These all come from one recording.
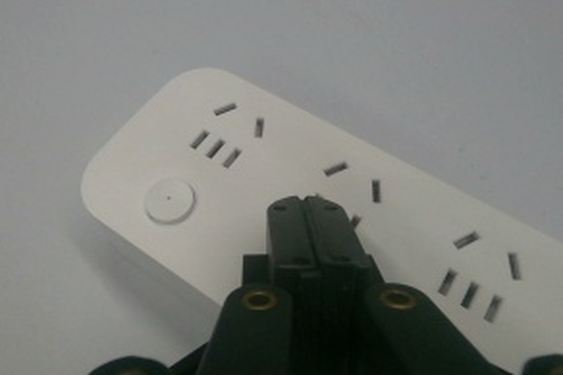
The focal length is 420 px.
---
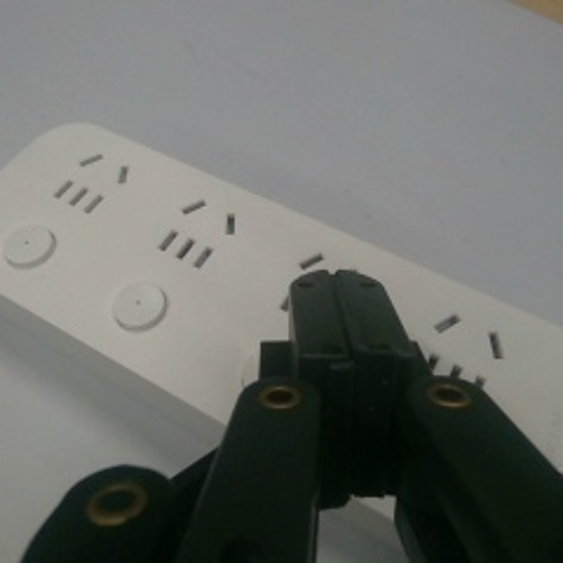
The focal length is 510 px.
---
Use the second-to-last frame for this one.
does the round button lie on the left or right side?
left
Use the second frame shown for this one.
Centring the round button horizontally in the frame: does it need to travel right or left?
right
